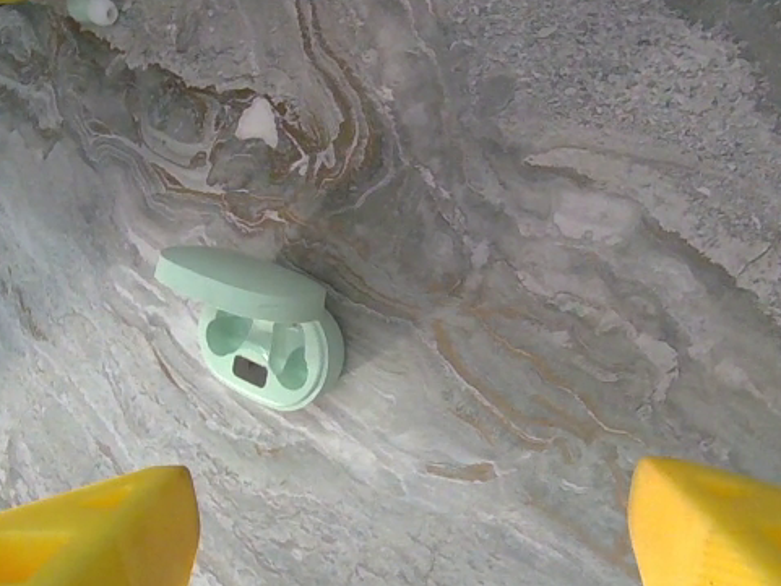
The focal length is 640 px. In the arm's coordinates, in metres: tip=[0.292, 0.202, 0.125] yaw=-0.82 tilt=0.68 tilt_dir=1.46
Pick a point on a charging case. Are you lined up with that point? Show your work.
Charging case: at (262, 333)
Spot straight below the gripper: (582, 386)
Gap right in the image ~ -0.107 m
Gap up in the image ~ 0.015 m
Image right, in the arm's axes = (cos(yaw), sin(yaw)) = (cos(-0.82), sin(-0.82)) = (0.682, -0.731)
Image up, in the arm's axes = (-sin(yaw), cos(yaw)) = (0.731, 0.682)
Move = gap right * image right + gap up * image up = -0.107 * (0.682, -0.731) + 0.015 * (0.731, 0.682) = (-0.062, 0.088) m
New position = tip + move = (0.292, 0.202) + (-0.062, 0.088) = (0.230, 0.290) m
Distance to move = sqrt((-0.062)**2 + 0.088**2) = 0.108 m
Lined up (within 0.02 m)? 0.108 >= 0.02, so no
